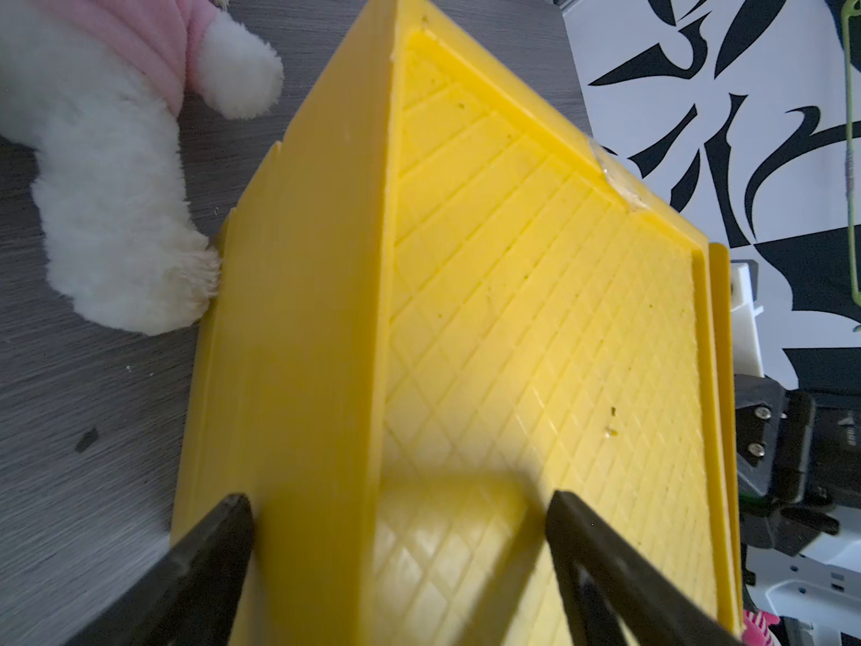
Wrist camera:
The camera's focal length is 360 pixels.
Question: The white plush toy at column 72, row 75: nearer than 150 mm to the end effector's fingertips? Yes or no?
Answer: no

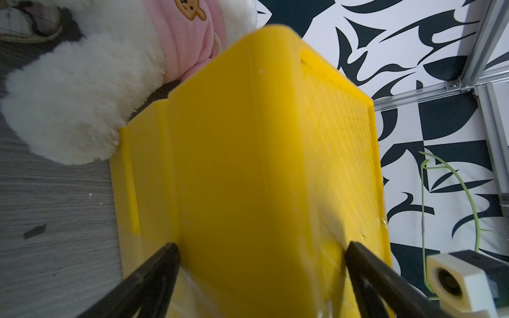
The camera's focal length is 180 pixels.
Question: The white plush toy at column 75, row 95: nearer than 400 mm to the end effector's fingertips? Yes or no?
Answer: yes

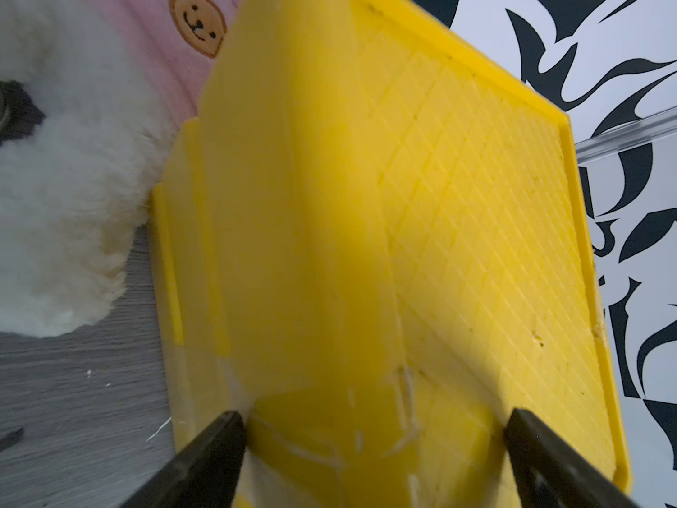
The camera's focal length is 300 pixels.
Question: The small orange bear-face emblem at column 198, row 16: nearer than 400 mm to the end effector's fingertips? Yes or no?
Answer: yes

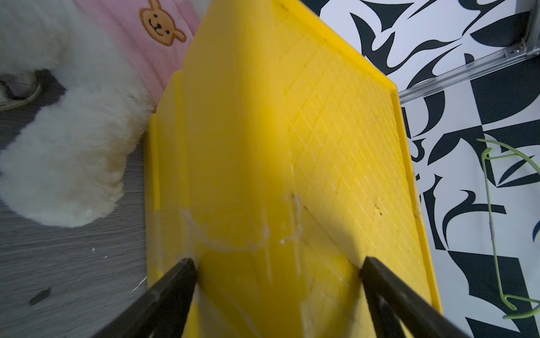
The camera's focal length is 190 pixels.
Question: The white plush toy at column 62, row 163: nearer than 410 mm to the end effector's fingertips? Yes or no?
Answer: yes

